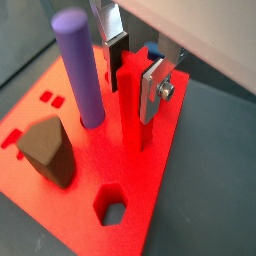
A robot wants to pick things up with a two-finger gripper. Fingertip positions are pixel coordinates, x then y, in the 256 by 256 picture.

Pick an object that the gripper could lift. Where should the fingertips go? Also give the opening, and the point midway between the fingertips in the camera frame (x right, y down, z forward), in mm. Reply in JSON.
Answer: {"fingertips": [[42, 190], [71, 131]], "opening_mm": 56, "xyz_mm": [-70, 24, 164]}

